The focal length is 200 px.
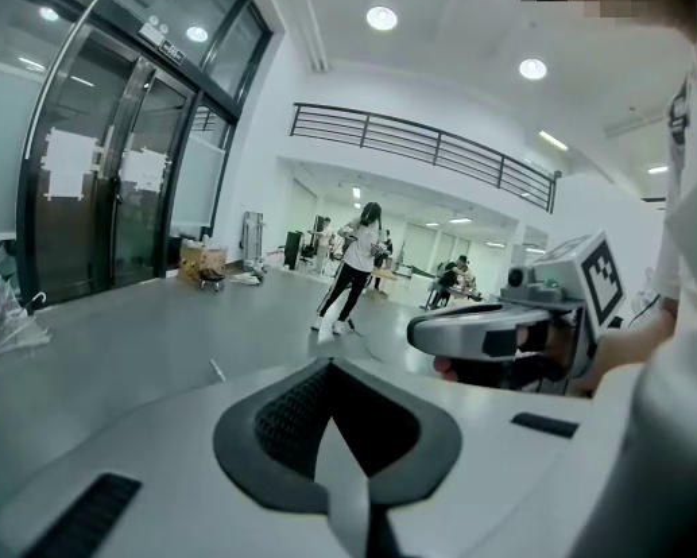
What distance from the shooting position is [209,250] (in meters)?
2.305

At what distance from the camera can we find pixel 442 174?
351.7 centimetres

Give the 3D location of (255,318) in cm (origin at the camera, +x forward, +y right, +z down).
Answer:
(204.5, -99.4, 44.3)

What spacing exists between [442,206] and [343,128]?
2.966 m

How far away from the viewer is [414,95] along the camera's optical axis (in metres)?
3.232

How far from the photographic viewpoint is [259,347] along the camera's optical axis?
64.25 inches

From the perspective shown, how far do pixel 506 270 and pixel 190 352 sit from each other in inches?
207.46

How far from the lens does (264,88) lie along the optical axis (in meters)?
2.336

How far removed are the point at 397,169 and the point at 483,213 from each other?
228.1 centimetres

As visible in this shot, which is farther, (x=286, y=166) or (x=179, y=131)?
(x=286, y=166)

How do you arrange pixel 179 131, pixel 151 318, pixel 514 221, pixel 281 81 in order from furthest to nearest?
1. pixel 514 221
2. pixel 281 81
3. pixel 179 131
4. pixel 151 318

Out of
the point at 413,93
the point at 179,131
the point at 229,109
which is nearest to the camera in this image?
the point at 179,131

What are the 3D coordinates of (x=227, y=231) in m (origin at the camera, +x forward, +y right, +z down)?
(2.816, -1.911, -0.742)

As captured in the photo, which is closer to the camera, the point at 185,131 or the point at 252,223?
the point at 185,131

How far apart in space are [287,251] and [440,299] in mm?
3887

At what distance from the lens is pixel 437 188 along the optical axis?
3.568 metres

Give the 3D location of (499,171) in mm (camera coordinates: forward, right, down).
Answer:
(3466, 3241, -2174)

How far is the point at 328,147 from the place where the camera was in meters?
3.504

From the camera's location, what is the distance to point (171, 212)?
1891 millimetres

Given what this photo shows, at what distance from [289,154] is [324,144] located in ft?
2.416

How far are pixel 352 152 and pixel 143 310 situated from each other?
4.053 m

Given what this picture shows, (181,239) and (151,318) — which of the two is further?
(181,239)

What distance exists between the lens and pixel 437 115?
3312mm
